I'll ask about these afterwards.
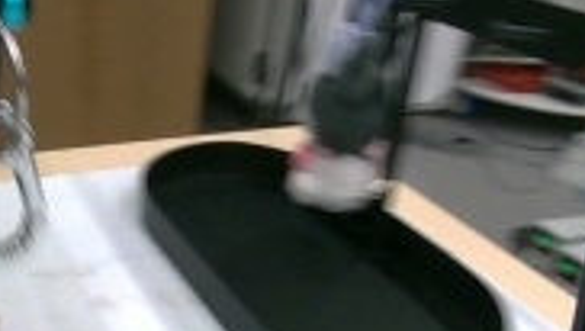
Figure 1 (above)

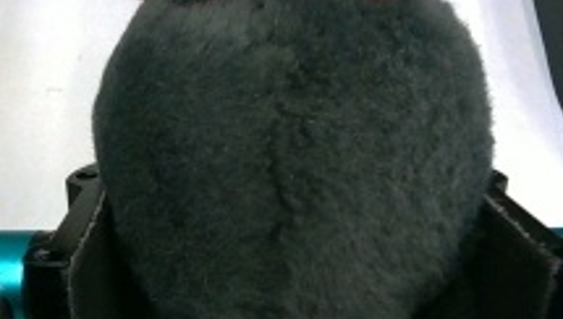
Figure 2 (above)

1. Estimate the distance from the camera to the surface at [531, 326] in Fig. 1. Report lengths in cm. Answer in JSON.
{"estimate_cm": 46.4}
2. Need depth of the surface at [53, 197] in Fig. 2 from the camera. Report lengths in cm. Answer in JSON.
{"estimate_cm": 22.7}
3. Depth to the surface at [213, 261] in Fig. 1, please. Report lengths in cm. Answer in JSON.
{"estimate_cm": 46.9}
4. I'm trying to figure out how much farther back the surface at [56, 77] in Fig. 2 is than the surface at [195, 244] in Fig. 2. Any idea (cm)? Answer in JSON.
{"estimate_cm": 17.4}
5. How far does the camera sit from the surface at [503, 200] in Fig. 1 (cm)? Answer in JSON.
{"estimate_cm": 225.7}
